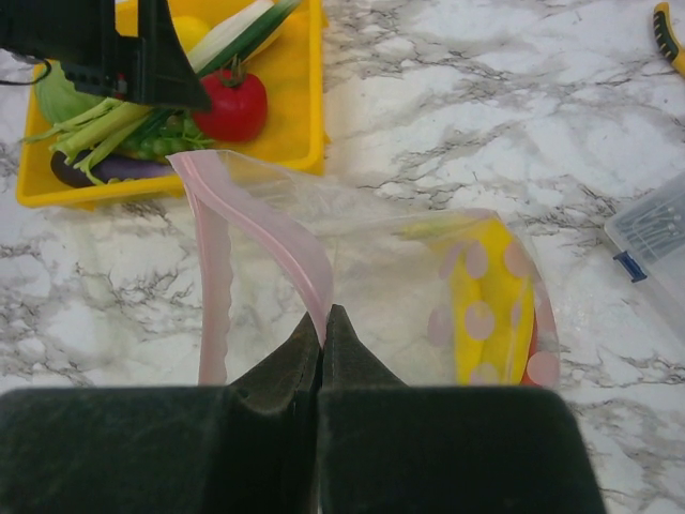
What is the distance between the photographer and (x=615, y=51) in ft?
1.353

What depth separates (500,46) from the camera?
17.42 inches

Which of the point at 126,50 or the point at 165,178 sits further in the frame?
the point at 165,178

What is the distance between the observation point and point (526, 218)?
15.82 inches

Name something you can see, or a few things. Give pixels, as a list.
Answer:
- zipper (262, 221)
- small clear packet (375, 284)

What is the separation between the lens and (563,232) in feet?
1.284

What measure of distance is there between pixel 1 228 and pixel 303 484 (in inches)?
26.58

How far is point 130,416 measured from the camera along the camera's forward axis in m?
0.033

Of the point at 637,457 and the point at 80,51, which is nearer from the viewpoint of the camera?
the point at 80,51

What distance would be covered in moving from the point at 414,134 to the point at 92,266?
16.35 inches

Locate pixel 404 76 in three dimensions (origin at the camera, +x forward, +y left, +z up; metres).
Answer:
(0.462, -0.065, 0.202)

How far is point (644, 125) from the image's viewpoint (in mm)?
392

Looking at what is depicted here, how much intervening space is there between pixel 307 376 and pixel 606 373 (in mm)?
368

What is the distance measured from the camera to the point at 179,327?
1.535 ft

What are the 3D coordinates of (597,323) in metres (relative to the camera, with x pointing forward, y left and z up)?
(0.370, -0.224, -0.057)

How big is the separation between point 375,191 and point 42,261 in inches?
17.17

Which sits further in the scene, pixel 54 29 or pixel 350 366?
pixel 54 29

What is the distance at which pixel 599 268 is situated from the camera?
0.378 metres
